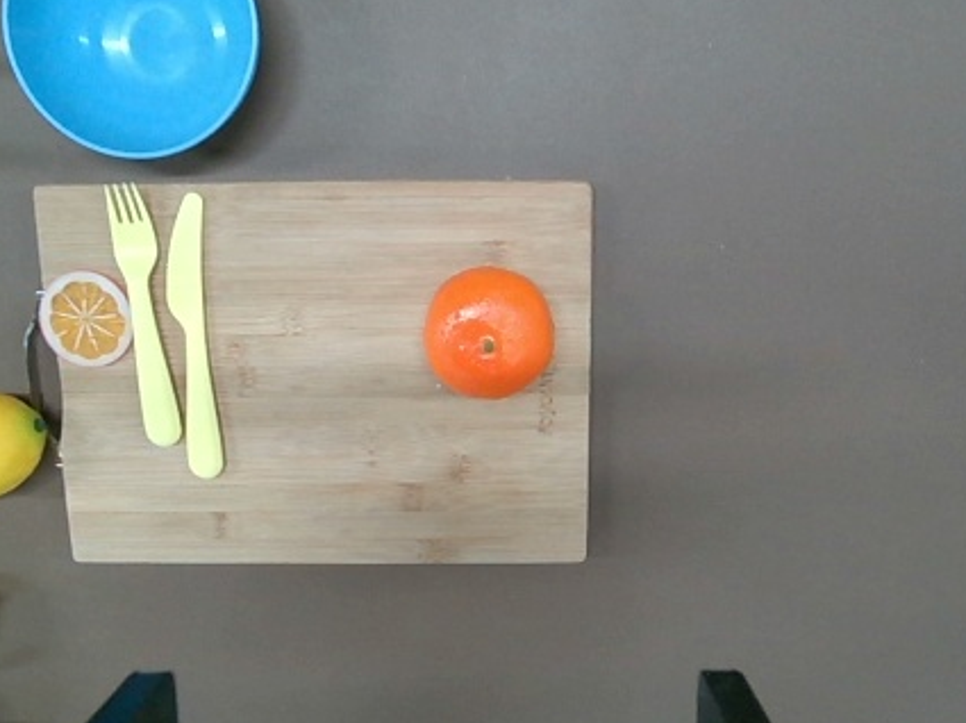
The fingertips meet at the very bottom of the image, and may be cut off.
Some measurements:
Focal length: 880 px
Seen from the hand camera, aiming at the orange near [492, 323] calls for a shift up.
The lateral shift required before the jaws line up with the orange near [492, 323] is eight millimetres right.
